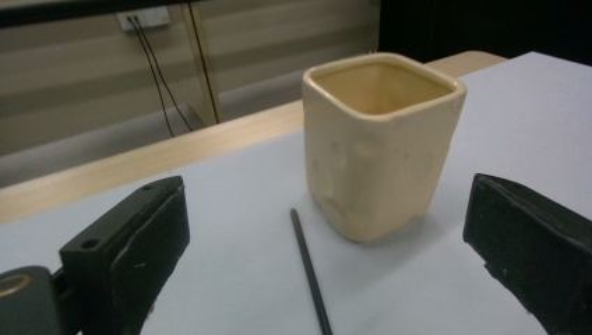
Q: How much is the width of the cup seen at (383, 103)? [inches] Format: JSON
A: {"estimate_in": 3.8}
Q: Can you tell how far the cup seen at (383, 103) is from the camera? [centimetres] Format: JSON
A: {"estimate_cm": 24.3}
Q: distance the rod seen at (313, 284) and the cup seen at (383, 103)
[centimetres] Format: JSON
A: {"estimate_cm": 14.8}
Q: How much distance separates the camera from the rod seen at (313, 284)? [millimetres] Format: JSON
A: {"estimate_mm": 200}
